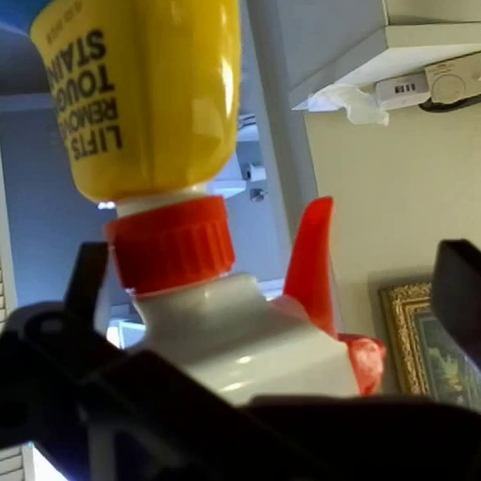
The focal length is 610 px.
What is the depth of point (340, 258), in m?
1.265
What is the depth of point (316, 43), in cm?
116.9
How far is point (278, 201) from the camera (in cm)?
147.7
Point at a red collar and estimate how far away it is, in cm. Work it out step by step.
Position in the image: (173, 245)
Endpoints: (163, 207), (183, 287)
Span in pixels = √((183 - 163)² + (287 - 207)²) = 82 px
Physical span ≈ 2.4 cm
Distance = focal length × physical span / span in pixels = 610 × 2.4 / 82 = 17.9 cm
